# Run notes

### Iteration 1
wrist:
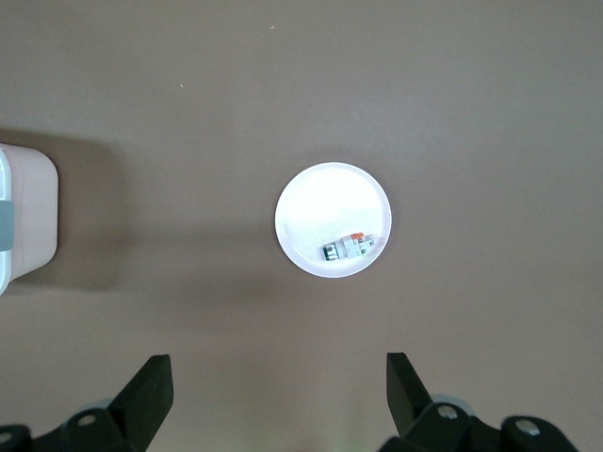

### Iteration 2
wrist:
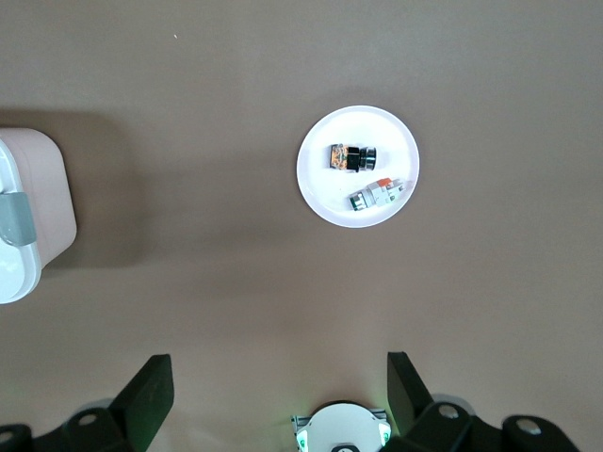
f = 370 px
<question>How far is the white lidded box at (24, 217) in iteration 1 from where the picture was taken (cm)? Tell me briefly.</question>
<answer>Depth: 50.1 cm.</answer>
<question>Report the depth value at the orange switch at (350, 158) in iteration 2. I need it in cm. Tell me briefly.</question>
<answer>Depth: 52.9 cm.</answer>
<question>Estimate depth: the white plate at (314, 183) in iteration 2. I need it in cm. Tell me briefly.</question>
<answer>Somewhere near 56.7 cm.</answer>
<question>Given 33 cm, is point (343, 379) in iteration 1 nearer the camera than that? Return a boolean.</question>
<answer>False</answer>
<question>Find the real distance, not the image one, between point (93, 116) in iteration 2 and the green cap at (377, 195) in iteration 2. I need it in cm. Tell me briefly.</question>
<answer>About 44.4 cm apart.</answer>
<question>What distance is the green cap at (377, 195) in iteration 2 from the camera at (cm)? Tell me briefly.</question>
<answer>About 55.1 cm.</answer>
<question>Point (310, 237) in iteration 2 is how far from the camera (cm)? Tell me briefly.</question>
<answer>Estimated at 60.1 cm.</answer>
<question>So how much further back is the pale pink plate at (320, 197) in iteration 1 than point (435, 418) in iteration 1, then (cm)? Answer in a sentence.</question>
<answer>The pale pink plate at (320, 197) in iteration 1 sits 48.3 cm further back.</answer>
